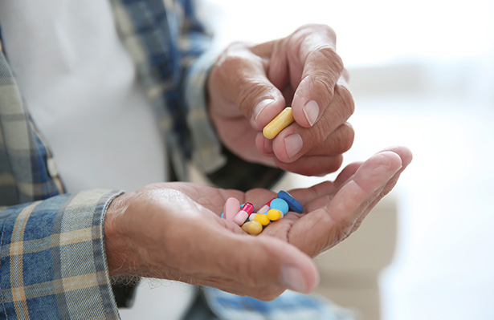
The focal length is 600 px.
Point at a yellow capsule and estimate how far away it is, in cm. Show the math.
Location: (279, 123)
Edges: (265, 136), (291, 111)
Size in pixels = sqrt((291 - 265)^2 + (136 - 111)^2) = 36 px
Actual size: about 2.0 cm
Depth = focal length * actual size / size in pixels = 600 * 2.0 / 36 = 33.3 cm
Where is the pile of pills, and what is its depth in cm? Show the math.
Location: (262, 213)
Edges: (222, 216), (301, 204)
Size in pixels = sqrt((301 - 222)^2 + (216 - 204)^2) = 80 px
Actual size: about 4.5 cm
Depth = focal length * actual size / size in pixels = 600 * 4.5 / 80 = 33.8 cm
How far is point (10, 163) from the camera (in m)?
0.36
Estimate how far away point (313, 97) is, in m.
0.33
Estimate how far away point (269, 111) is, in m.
0.34
